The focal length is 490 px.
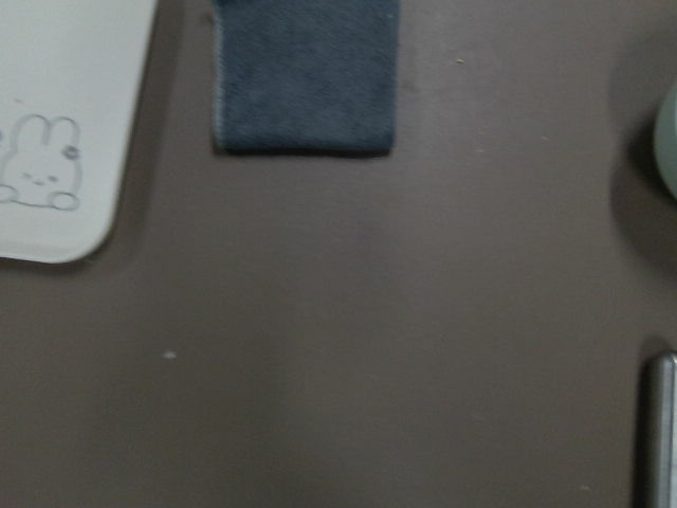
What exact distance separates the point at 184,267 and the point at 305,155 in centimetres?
11.1

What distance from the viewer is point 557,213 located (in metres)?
0.338

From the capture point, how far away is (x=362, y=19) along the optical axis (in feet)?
1.124

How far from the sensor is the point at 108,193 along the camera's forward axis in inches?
12.94

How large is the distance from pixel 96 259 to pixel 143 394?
0.307 feet

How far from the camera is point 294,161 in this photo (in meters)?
0.337

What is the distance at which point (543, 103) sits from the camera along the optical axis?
34.7cm

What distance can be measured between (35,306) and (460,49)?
1.114 ft

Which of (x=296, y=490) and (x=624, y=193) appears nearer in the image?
(x=296, y=490)

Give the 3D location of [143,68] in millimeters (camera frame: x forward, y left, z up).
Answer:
(340, 137, 128)

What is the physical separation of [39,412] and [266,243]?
0.589ft

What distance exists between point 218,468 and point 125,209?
0.180 m

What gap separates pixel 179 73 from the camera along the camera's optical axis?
1.119ft

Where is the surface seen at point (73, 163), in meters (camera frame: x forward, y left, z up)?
(0.330, 0.180, 0.060)

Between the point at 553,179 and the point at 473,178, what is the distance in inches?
2.22

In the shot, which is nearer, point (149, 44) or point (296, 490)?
point (296, 490)

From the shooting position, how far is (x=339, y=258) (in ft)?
1.081

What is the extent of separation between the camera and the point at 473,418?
319 mm

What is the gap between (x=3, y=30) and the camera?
0.340 metres

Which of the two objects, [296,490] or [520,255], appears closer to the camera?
[296,490]

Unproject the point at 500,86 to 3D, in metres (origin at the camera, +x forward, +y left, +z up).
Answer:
(0.348, -0.114, 0.118)
